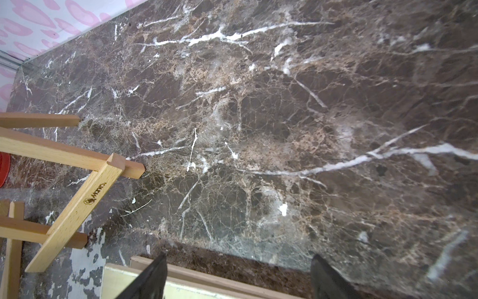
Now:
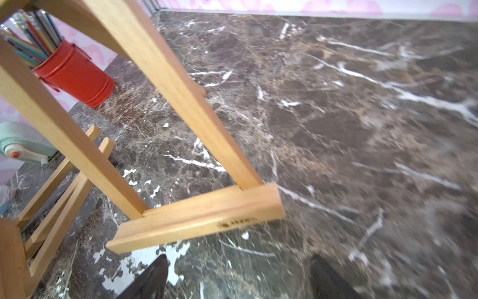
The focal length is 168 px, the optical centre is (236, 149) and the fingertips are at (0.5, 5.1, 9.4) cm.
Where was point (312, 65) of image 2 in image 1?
[139, 51]
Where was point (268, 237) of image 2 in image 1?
[146, 191]
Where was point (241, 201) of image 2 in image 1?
[96, 177]
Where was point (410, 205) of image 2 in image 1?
[207, 115]
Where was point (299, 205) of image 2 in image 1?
[156, 157]
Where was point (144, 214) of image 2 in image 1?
[48, 232]
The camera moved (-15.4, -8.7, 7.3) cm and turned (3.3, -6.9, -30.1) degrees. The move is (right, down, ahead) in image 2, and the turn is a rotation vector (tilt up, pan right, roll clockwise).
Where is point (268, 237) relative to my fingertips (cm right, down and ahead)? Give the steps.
Same point in image 1: (146, 191)
Lens distortion: small
With the camera's turn undone = (146, 191) rotated by (-3.3, 6.9, 30.1) degrees = (159, 155)
Disparity in x = 159 - 268 = -109 px
Pixels from centre = 159 - 236 = -77 px
Depth = (focal length * move right - pixels from centre * move ahead) / disparity = (168 * (-15.4) - (-77) * 7.3) / (-109) = (-2587.2 - (-562.1)) / (-109) = -2025.1 / (-109) = 18.6 cm
Right of the camera ≈ 3.6 cm
Down from the camera ≈ 9.0 cm
Offset = (right, down, depth) - fingertips = (3.6, 9.0, 18.6) - (0.5, 5.1, 9.4) = (3.1, 3.9, 9.2) cm
If I closed now, would that point be between the fingertips? no
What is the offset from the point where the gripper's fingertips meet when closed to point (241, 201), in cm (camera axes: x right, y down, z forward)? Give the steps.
Same point in image 1: (96, 177)
Lens distortion: small
With the camera's turn undone = (96, 177) rotated by (-3.3, 6.9, 30.1) degrees = (129, 121)
Disparity in x = 129 - 241 = -112 px
Pixels from centre = 129 - 236 = -107 px
Depth = (focal length * move right - pixels from centre * move ahead) / disparity = (168 * (-15.4) - (-107) * 7.3) / (-112) = (-2587.2 - (-781.1)) / (-112) = -1806.1 / (-112) = 16.1 cm
Right of the camera ≈ 0.5 cm
Down from the camera ≈ 4.7 cm
Offset = (right, down, depth) - fingertips = (0.5, 4.7, 16.1) - (0.5, 5.1, 9.4) = (0.0, -0.4, 6.7) cm
If I closed now, would that point be between the fingertips? no
